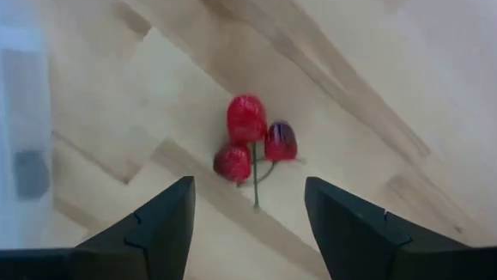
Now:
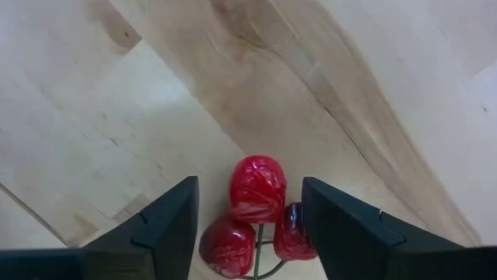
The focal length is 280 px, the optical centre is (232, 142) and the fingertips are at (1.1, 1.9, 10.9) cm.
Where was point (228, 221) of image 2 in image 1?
[230, 143]
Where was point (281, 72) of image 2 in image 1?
[252, 35]
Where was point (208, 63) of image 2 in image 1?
[200, 37]
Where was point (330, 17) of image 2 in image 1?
out of view
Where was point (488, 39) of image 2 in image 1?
out of view
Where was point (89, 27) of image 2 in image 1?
[114, 24]
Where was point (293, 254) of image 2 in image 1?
[280, 156]
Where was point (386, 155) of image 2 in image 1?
[336, 82]
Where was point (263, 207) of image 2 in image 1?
[253, 129]
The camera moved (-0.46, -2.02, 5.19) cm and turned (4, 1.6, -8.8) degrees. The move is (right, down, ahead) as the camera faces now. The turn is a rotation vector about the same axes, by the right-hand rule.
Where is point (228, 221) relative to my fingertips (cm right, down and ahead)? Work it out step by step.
Same point in image 1: (230, 143)
Lens distortion: small
Without the rotation = (230, 143) rotated by (-4, -1.6, 8.8) degrees = (221, 162)
Disparity in y = 162 - 221 = -59 px
Pixels from centre = 162 - 142 = 20 px
Depth = (focal length * move down - pixels from centre * move ahead) / disparity = (280 * (-2.02) - 20 * 5.19) / (-59) = (-565.6 - 103.8) / (-59) = -669.4 / (-59) = 11.3 cm
Right of the camera = (x - centre x) * depth / focal length = (228 - 232) * 11.3 / 280 = -0.2 cm
Down from the camera = (y - centre y) * depth / focal length = (221 - 142) * 11.3 / 280 = 3.2 cm
From the fingertips = (right, down, depth) - fingertips = (-0.2, 3.2, 11.3) - (1.1, 1.9, 10.9) = (-1.3, 1.3, 0.4) cm
Would the fingertips close on that exact spot? maybe
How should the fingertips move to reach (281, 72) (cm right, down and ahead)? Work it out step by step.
Same point in image 1: (252, 35)
Lens distortion: small
Without the rotation = (252, 35) rotated by (-4, -1.6, 8.8) degrees = (258, 61)
Disparity in x = 258 - 281 = -23 px
Pixels from centre = 258 - 232 = 26 px
Depth = (focal length * move right - pixels from centre * move ahead) / disparity = (280 * (-0.46) - 26 * 5.19) / (-23) = (-128.8 - 134.94) / (-23) = -263.74 / (-23) = 11.5 cm
Right of the camera = (x - centre x) * depth / focal length = (281 - 232) * 11.5 / 280 = 2.0 cm
Down from the camera = (y - centre y) * depth / focal length = (72 - 142) * 11.5 / 280 = -2.9 cm
From the fingertips = (right, down, depth) - fingertips = (2.0, -2.9, 11.5) - (1.1, 1.9, 10.9) = (0.9, -4.8, 0.6) cm
Would the fingertips close on that exact spot? no
